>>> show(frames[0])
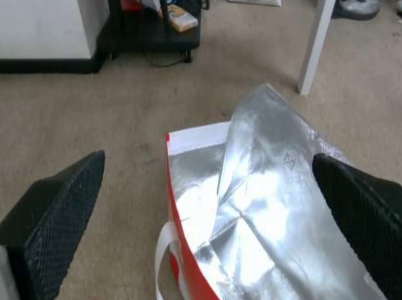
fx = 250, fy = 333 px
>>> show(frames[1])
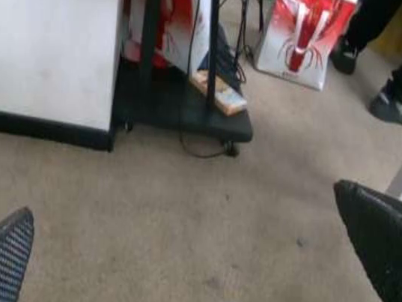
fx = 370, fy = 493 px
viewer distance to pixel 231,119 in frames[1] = 43.2 inches
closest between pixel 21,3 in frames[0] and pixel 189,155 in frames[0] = pixel 189,155 in frames[0]
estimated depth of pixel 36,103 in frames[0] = 33.8 inches
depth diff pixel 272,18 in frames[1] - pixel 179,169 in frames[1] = 19.3 inches
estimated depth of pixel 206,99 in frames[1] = 44.5 inches
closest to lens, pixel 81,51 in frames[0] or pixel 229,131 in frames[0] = pixel 229,131 in frames[0]
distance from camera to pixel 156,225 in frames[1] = 33.0 inches
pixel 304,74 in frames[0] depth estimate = 34.4 inches
